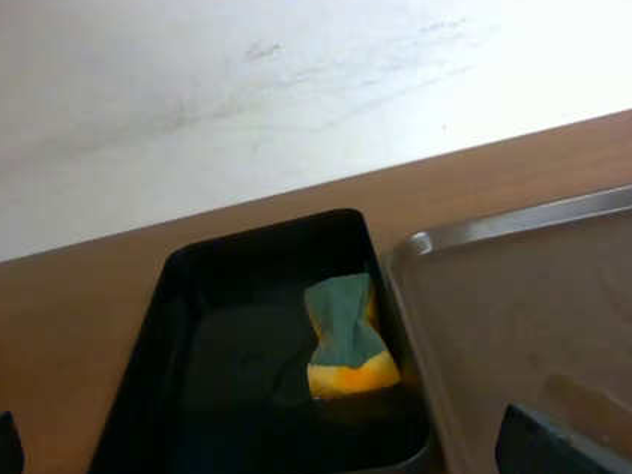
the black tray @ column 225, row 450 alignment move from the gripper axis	left 2 cm; down 17 cm
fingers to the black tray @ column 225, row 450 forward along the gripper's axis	15 cm
